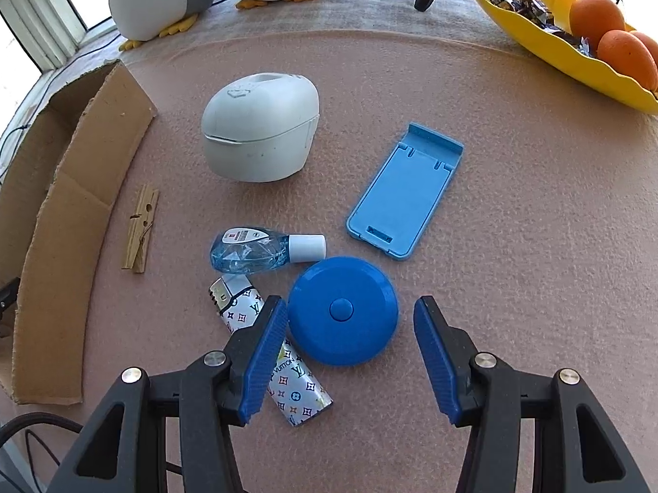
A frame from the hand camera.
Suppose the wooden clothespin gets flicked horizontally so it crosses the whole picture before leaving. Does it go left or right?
right
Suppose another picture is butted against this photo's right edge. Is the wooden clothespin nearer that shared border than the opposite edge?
no
